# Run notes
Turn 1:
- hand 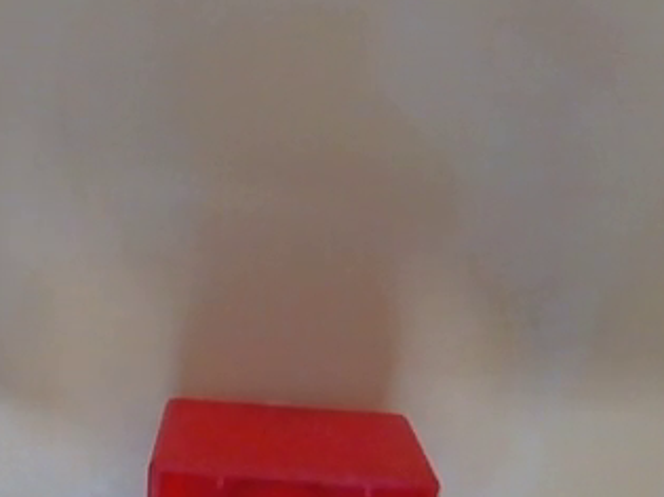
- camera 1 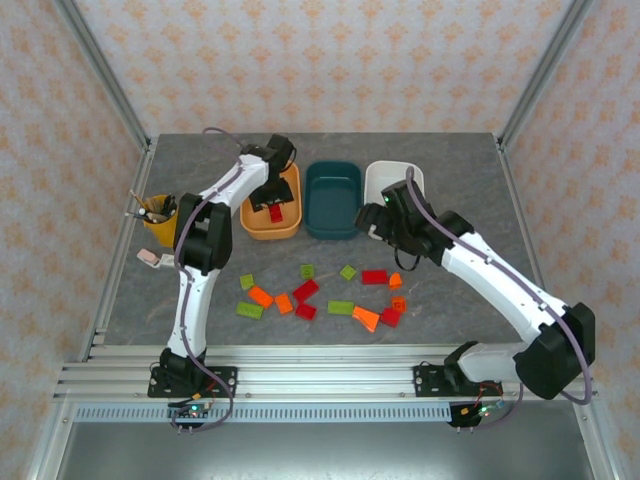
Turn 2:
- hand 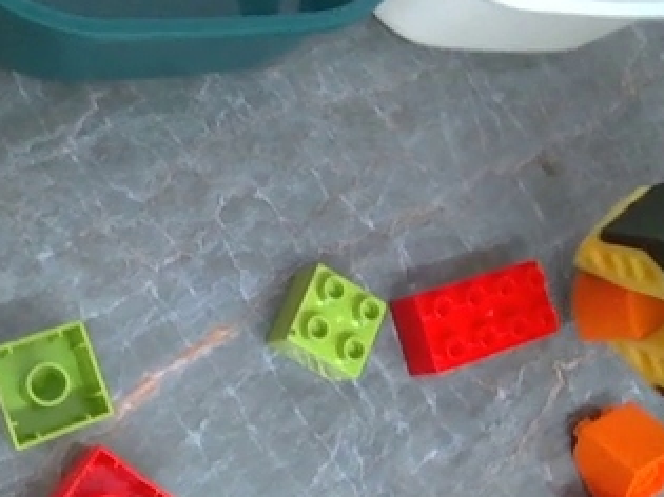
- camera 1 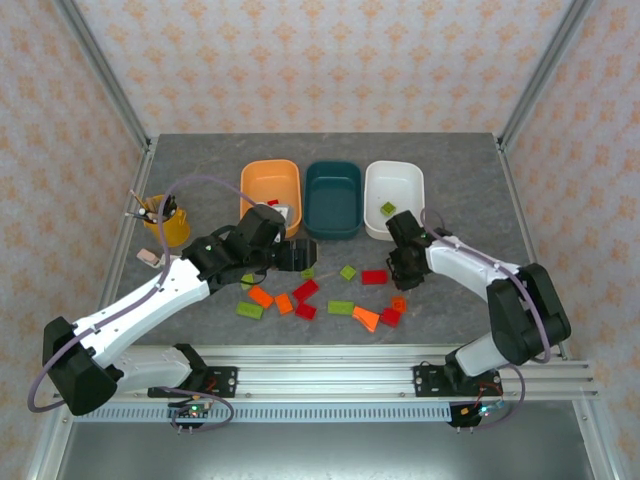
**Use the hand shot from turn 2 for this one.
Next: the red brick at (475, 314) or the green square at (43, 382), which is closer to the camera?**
the green square

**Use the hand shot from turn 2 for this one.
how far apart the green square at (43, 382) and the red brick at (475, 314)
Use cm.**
16.8 centimetres

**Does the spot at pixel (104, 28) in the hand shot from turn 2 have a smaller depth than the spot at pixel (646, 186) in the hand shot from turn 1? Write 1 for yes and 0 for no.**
0

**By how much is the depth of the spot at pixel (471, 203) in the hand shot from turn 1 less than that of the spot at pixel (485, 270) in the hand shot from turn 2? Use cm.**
25.4 centimetres

